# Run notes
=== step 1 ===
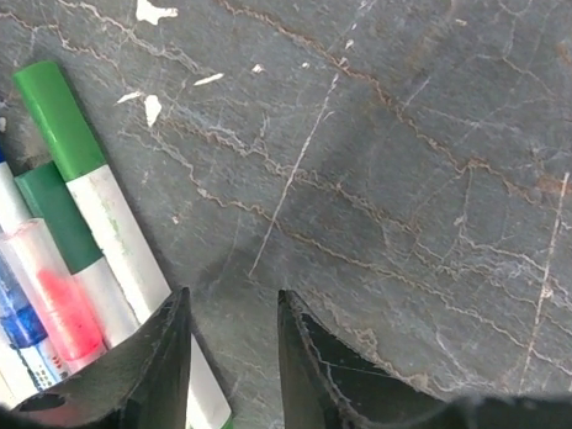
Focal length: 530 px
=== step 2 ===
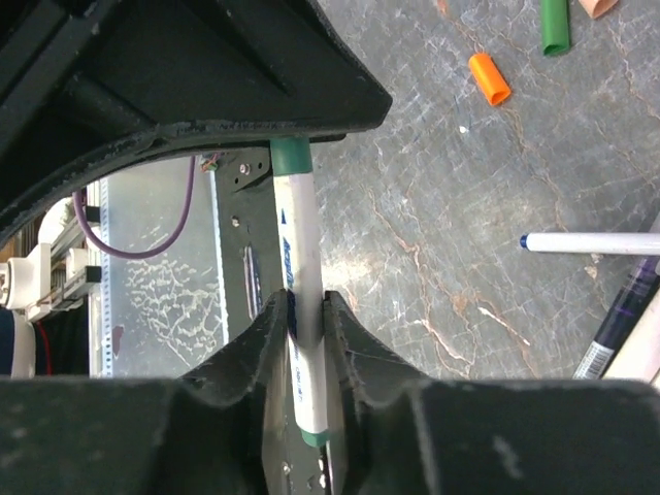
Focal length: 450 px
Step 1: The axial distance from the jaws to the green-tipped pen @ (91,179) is 0.8 inches.
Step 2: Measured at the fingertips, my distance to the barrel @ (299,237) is 1.0 inches.
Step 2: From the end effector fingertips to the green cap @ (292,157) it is 1.9 inches.
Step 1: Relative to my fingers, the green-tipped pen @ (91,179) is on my left.
